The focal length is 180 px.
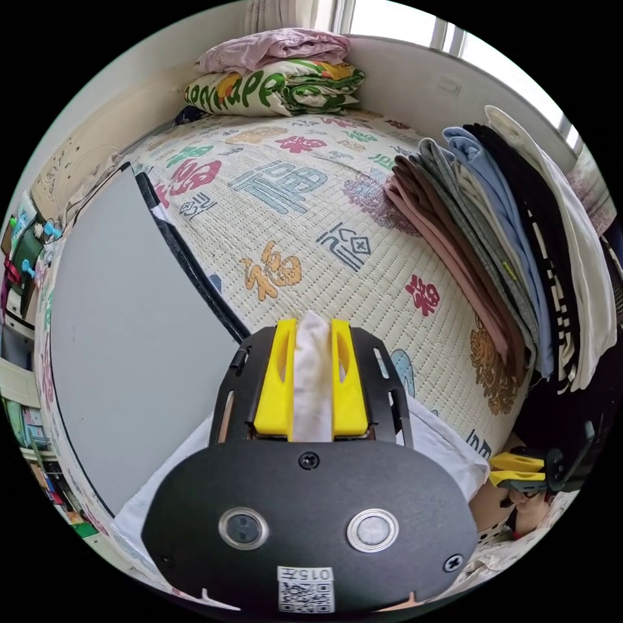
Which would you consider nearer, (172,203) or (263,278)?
(263,278)

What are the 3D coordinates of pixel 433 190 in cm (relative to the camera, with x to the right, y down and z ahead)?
(33.1, -35.3, 36.5)

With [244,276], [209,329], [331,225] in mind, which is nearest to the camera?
[209,329]

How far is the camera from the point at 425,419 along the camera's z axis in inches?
13.07

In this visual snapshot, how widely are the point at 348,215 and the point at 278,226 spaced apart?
0.208 metres

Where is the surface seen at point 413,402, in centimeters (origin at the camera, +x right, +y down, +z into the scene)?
(21.8, 18.2, 34.1)

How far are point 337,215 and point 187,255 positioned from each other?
42.4cm

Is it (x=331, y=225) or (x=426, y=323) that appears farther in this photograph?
(x=331, y=225)

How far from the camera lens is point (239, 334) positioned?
33.6cm

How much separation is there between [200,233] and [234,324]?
1.008 feet

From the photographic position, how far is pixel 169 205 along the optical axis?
0.464 meters

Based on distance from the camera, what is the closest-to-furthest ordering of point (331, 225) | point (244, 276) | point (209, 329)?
point (209, 329) → point (244, 276) → point (331, 225)

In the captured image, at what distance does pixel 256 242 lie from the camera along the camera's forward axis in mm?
425

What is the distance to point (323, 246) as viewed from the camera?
0.437 meters

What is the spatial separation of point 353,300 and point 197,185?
70.3 centimetres

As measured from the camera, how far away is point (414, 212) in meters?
0.444

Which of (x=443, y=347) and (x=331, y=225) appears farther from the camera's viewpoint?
(x=331, y=225)

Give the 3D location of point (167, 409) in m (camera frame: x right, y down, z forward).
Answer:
(-0.303, 0.189, 0.278)

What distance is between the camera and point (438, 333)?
0.390m

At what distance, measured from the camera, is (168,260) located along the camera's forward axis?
14.79 inches

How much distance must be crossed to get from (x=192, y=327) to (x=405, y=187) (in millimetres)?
673

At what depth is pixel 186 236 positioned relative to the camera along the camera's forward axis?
0.412 meters

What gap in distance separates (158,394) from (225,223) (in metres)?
0.464
